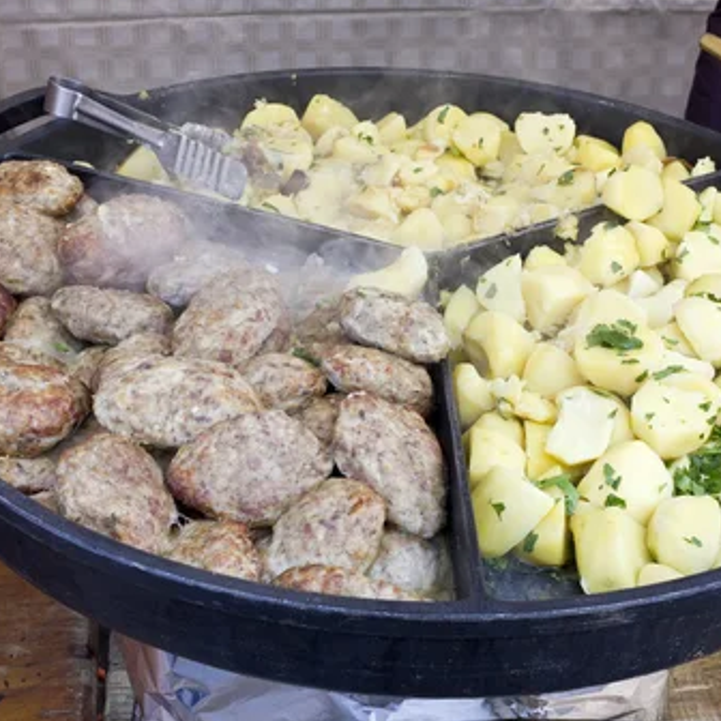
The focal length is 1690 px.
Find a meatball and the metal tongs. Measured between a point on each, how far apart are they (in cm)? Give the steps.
Meatball: at (170, 400), depth ≈ 111.7 cm
Metal tongs: at (155, 134), depth ≈ 135.5 cm
Gap in the image plane ≈ 21.1 cm
Depth gap = 135.5 - 111.7 = 23.8 cm
Straight-line distance = sqrt(gap in the image plane^2 + depth gap^2) = sqrt(21.1^2 + 23.8^2) = 31.8 cm
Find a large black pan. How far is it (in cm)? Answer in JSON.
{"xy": [477, 612], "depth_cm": 99.1}
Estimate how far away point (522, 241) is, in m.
1.362
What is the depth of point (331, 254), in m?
1.337
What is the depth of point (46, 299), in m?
1.244
